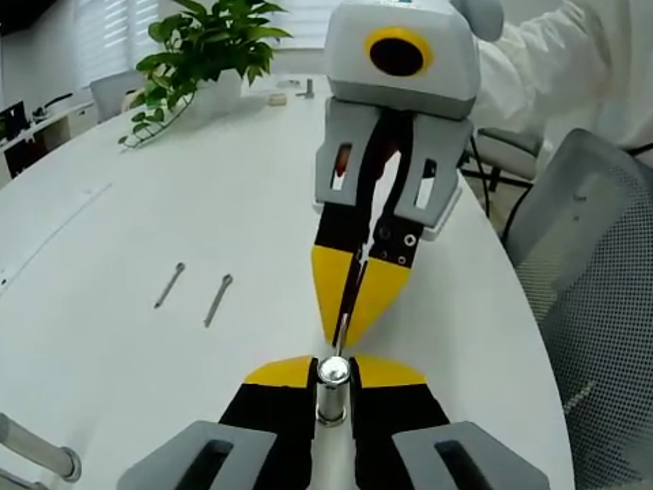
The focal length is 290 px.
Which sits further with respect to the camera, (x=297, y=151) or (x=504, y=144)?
(x=504, y=144)

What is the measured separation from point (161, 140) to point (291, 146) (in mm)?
322

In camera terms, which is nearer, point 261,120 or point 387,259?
point 387,259

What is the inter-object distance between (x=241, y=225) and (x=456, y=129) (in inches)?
9.08

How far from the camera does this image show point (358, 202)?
141 millimetres

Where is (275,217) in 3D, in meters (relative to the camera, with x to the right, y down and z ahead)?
(-0.055, -0.030, 0.307)

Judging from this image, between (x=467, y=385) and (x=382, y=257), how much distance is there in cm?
11.6

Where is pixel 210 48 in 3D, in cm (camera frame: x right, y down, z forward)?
(-27.7, -46.0, 51.9)

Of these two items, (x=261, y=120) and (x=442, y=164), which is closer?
(x=442, y=164)

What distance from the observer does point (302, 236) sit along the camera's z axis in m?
0.28

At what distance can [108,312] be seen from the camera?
0.621ft

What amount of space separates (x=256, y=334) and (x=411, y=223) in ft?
0.43

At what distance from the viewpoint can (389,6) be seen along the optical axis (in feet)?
0.26

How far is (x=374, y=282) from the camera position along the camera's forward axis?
13.2 centimetres

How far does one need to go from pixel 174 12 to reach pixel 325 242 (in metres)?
2.95

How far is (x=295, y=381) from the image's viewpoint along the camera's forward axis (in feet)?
0.30

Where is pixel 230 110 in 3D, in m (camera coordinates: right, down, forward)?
(-0.271, -0.374, 0.713)

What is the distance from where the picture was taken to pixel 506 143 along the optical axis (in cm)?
155.7

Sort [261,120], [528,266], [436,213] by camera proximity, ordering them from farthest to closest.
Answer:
[261,120] > [528,266] > [436,213]

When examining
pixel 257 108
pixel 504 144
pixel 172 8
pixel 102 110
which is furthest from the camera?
pixel 172 8

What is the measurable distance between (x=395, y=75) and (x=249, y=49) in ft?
2.26

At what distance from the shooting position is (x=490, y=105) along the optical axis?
0.17m

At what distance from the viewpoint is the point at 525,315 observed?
0.20 meters
